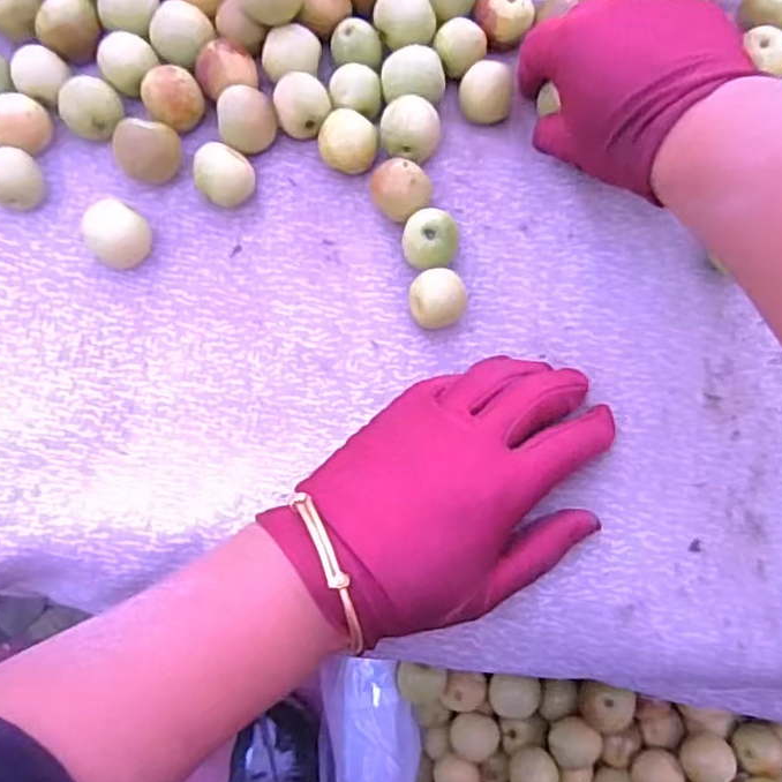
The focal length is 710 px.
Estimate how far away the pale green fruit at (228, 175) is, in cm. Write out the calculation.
Opposite edges: (224, 143), (224, 209)
Real size ≈ 3.3 cm
Size in pixels = 209 - 143 = 66 px
Depth = focal length * real size / size in pixels = 710 * 3.3 / 66 = 35.5 cm
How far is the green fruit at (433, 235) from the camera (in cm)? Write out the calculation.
Opposite edges: (429, 207), (429, 269)
Real size ≈ 3.1 cm
Size in pixels = 269 - 207 = 62 px
Depth = focal length * real size / size in pixels = 710 * 3.1 / 62 = 35.5 cm
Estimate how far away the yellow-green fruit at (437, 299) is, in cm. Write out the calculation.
Opposite edges: (438, 267), (438, 330)
Real size ≈ 3.1 cm
Size in pixels = 330 - 267 = 63 px
Depth = focal length * real size / size in pixels = 710 * 3.1 / 63 = 34.9 cm
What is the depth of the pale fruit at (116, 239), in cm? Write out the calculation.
Opposite edges: (116, 199), (116, 271)
Real size ≈ 3.6 cm
Size in pixels = 271 - 199 = 72 px
Depth = focal length * real size / size in pixels = 710 * 3.6 / 72 = 35.5 cm
